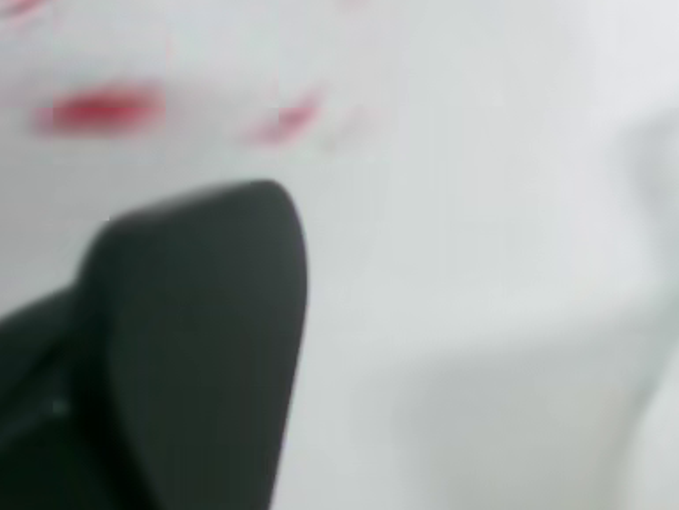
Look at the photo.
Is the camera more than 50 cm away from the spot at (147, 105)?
no
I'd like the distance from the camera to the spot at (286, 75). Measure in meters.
0.219 m
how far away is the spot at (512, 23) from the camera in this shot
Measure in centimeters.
20.5 cm
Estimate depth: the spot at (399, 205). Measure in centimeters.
21.2 cm
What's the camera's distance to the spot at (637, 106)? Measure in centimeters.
19.6 cm
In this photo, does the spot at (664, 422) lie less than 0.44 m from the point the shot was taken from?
yes
